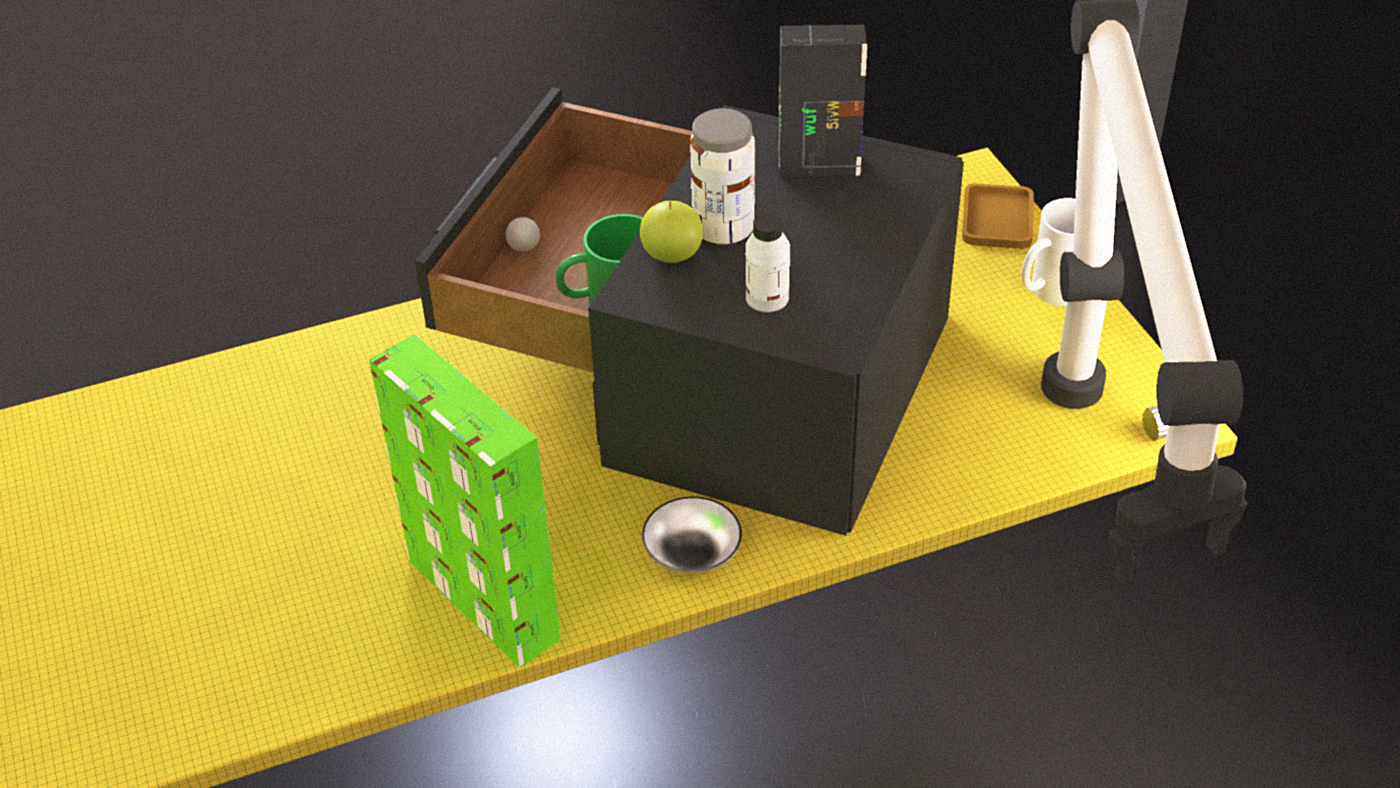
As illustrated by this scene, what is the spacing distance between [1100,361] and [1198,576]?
0.89 meters

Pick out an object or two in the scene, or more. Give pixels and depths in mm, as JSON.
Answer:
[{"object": "box", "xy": [821, 99], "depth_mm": 1959}, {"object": "jar", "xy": [723, 175], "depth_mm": 1877}]

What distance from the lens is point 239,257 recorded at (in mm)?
3472

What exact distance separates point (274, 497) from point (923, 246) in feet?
2.52

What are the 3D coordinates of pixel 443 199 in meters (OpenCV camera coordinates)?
(-0.508, -0.385, 3.588)

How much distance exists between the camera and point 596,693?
8.930ft

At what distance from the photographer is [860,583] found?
2.87m

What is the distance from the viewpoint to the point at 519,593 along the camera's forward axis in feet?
5.82

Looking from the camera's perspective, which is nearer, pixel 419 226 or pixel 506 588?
pixel 506 588

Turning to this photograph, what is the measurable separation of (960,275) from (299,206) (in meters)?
1.74

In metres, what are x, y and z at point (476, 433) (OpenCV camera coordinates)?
(-0.205, 0.036, 1.664)

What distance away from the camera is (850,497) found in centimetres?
192.8

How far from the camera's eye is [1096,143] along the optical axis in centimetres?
192.5

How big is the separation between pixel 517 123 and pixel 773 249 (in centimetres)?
204.3

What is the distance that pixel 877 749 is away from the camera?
2.64 m

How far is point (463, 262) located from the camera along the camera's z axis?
2.03m

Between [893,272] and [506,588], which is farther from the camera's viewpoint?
[893,272]

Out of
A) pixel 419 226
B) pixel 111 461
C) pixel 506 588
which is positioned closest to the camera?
pixel 506 588
